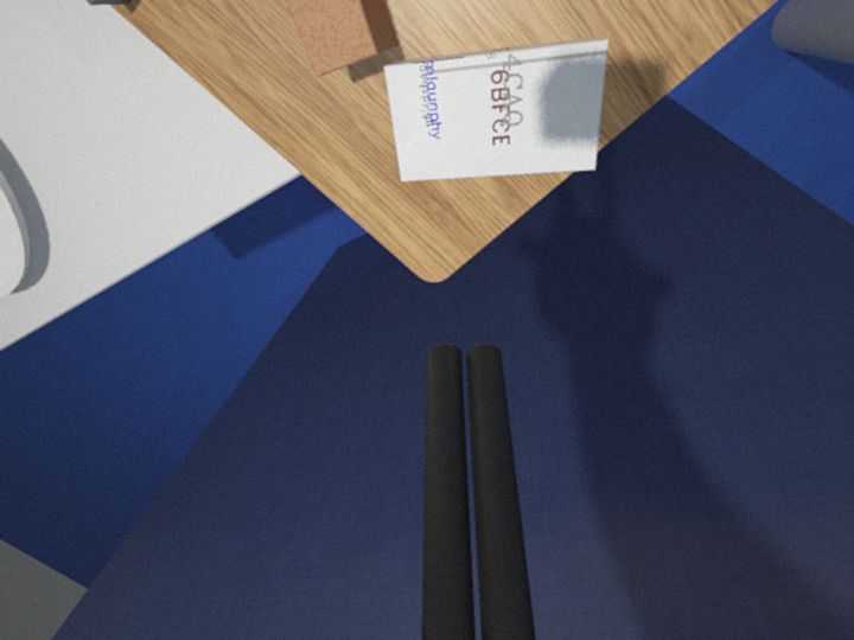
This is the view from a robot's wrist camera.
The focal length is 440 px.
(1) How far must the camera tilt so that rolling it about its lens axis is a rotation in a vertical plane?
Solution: 52 deg
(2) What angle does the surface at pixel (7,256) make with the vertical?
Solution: 69 deg
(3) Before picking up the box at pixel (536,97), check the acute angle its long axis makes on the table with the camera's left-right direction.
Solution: 7 deg
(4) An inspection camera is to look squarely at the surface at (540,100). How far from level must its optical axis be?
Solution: 90 deg
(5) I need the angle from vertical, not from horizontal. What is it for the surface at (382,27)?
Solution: 0 deg
